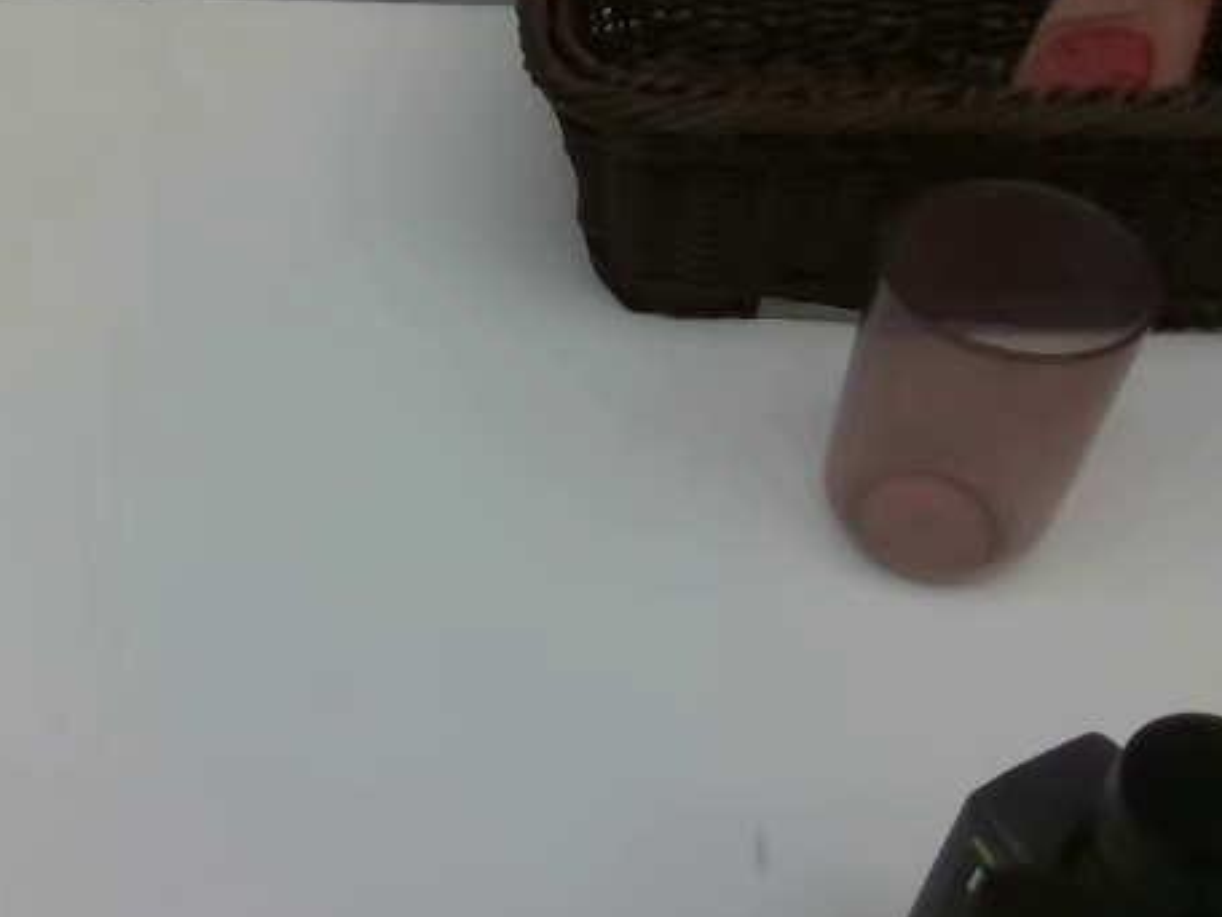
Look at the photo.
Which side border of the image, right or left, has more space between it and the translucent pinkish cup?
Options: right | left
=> left
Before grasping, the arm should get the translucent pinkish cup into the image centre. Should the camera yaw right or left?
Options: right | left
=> right
